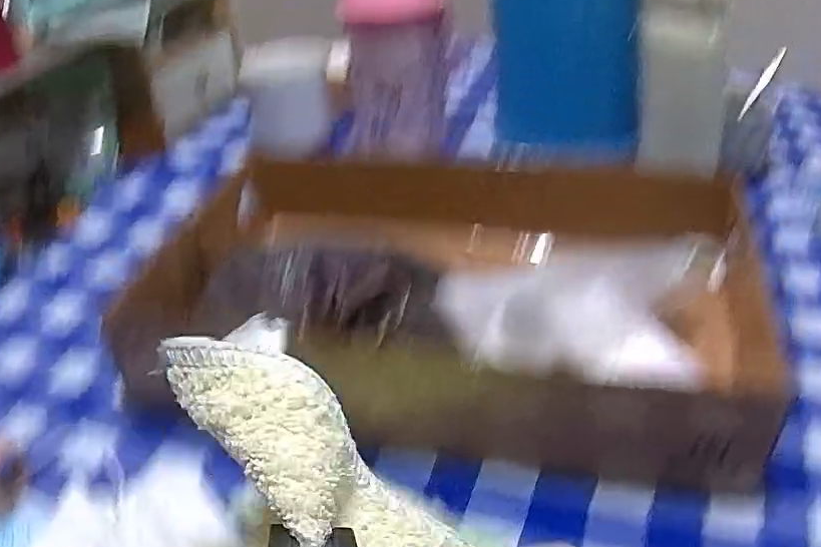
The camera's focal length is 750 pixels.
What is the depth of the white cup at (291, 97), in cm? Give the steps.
True span ≈ 7.2 cm
Endpoints: (248, 99), (328, 97)
Apparent span = √((328 − 248)² + (99 − 97)²) = 80 px
Depth = focal length × true span ÷ apparent span = 750 × 7.2 ÷ 80 = 67.5 cm
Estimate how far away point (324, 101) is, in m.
0.652
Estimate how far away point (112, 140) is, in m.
1.295
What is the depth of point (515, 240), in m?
0.495
